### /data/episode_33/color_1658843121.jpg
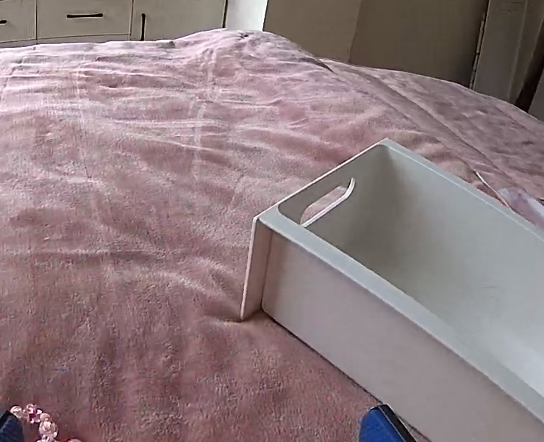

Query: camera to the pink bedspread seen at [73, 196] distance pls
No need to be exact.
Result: about 390 millimetres
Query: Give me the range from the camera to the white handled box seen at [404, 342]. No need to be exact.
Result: about 255 millimetres
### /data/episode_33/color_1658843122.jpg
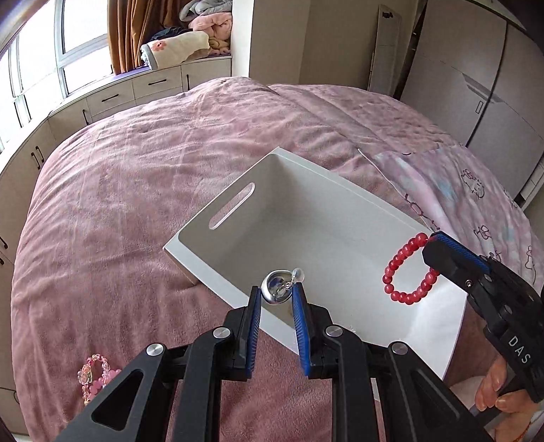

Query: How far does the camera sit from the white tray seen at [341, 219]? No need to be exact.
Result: about 265 millimetres
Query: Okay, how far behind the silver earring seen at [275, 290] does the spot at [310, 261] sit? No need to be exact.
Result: about 166 millimetres
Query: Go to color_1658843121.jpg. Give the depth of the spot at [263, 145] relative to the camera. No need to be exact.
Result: about 546 millimetres
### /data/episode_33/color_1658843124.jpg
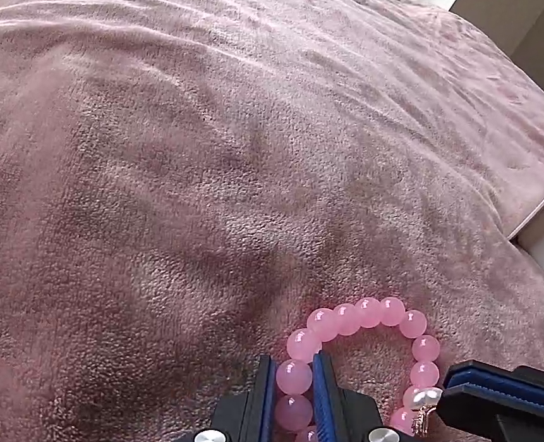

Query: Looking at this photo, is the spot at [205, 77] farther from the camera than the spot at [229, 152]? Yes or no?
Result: yes
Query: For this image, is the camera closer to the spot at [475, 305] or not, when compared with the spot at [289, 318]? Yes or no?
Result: no
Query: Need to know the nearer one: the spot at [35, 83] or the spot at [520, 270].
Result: the spot at [35, 83]
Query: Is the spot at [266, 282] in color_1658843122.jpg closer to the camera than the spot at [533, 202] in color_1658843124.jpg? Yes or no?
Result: yes
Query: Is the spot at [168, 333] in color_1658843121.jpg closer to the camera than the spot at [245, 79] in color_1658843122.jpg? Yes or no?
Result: yes
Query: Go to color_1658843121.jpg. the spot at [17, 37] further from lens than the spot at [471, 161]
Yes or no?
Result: yes
